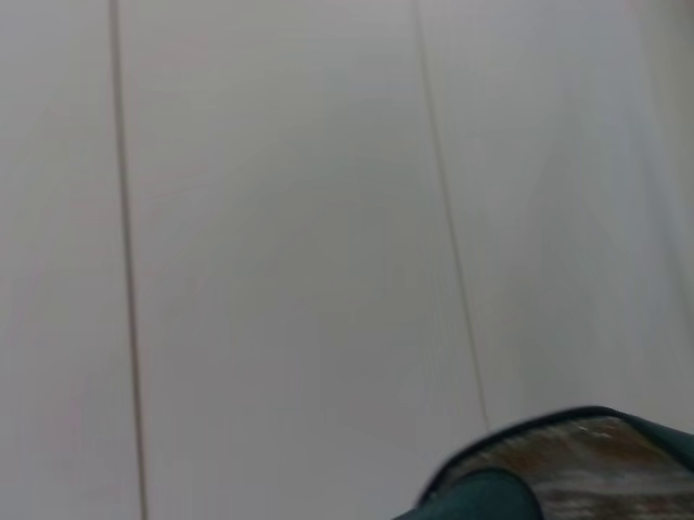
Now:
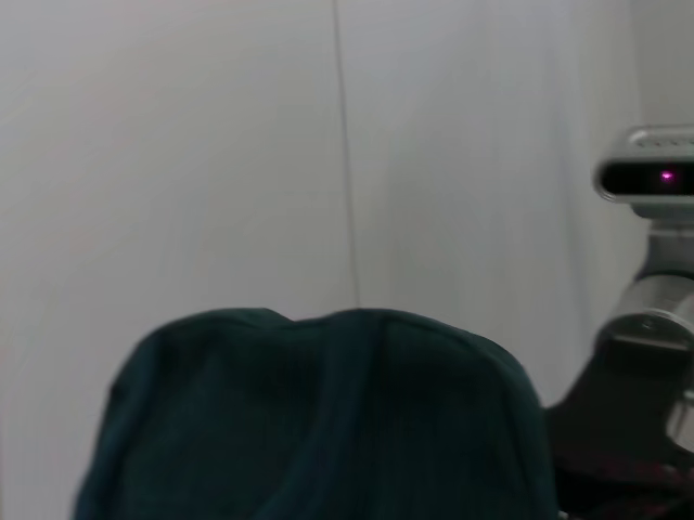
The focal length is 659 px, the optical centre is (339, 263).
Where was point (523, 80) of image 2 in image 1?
[618, 168]
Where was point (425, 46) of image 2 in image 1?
[521, 146]
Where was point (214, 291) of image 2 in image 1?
[346, 431]
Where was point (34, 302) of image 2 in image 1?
[175, 466]
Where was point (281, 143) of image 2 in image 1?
[396, 263]
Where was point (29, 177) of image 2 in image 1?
[166, 331]
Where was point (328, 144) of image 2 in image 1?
[440, 258]
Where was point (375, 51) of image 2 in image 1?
[475, 158]
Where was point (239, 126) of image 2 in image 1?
[355, 251]
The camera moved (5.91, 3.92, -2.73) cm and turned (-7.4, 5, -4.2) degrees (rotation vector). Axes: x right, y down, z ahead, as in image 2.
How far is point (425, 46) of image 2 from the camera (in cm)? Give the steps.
Same point in image 1: (521, 146)
Lens distortion: small
With the camera's turn undone = (521, 146) rotated by (7.4, -5, 4.2) degrees = (476, 71)
Disparity in x = 476 - 425 = 51 px
Pixels from centre = 476 - 339 = 137 px
Depth = (focal length * move right - pixels from centre * move ahead) / disparity = (659 * 5.91 - 137 * (-2.73)) / 51 = (3894.69 - (-374.01)) / 51 = 4268.7 / 51 = 83.7 cm
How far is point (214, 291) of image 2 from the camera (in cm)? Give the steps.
Same point in image 1: (346, 431)
Lens distortion: small
With the camera's turn undone = (346, 431) rotated by (7.4, -5, 4.2) degrees = (280, 341)
Disparity in x = 280 - 214 = 66 px
Pixels from centre = 280 - 339 = -59 px
Depth = (focal length * move right - pixels from centre * move ahead) / disparity = (659 * 5.91 - (-59) * (-2.73)) / 66 = (3894.69 - 161.07) / 66 = 3733.62 / 66 = 56.6 cm
